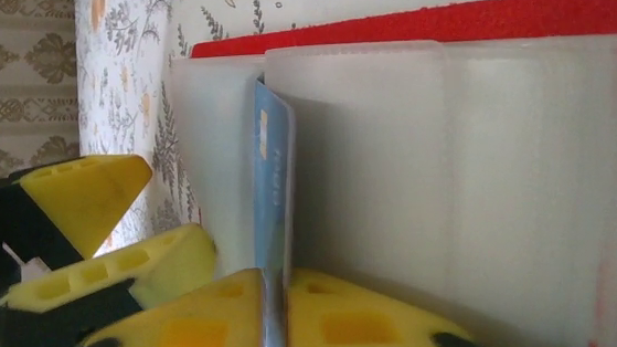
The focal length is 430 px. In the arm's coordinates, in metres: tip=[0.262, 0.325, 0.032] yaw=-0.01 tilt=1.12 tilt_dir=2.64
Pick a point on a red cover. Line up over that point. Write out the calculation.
Red cover: at (587, 9)
Where the gripper would land: (330, 276)
Error right in the picture ≈ 0.053 m
Error up in the picture ≈ 0.050 m
Picture right, in the arm's axes = (cos(yaw), sin(yaw)) = (cos(-0.01), sin(-0.01)) = (1.000, -0.010)
Picture up, in the arm's axes = (-sin(yaw), cos(yaw)) = (0.010, 1.000)
Move = error right · picture right + error up · picture up = 0.053 · (1.000, -0.010) + 0.050 · (0.010, 1.000) = (0.053, 0.049) m
Goal = tip + move = (0.262, 0.325) + (0.053, 0.049) = (0.315, 0.374) m
Distance to move = √(0.053² + 0.049²) = 0.072 m
Lined up before the move (within 0.02 m)? 0.072 ≥ 0.02, so no
